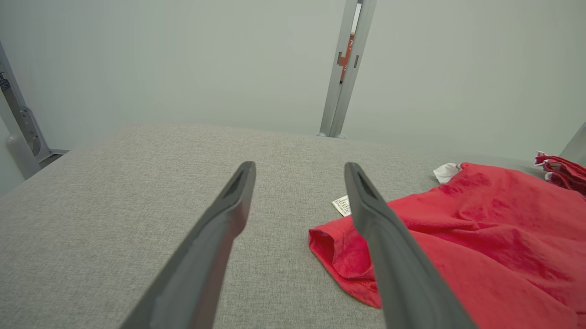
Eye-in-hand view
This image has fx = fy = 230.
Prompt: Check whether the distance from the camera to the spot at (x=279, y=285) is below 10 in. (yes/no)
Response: yes

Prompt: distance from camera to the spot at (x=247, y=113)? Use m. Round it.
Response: 0.72 m

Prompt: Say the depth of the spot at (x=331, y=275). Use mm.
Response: 197 mm

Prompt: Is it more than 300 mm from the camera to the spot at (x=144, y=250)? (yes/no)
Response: no

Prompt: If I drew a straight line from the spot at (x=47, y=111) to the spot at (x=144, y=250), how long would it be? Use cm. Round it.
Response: 86 cm

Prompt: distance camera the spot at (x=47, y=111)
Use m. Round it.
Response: 0.69 m

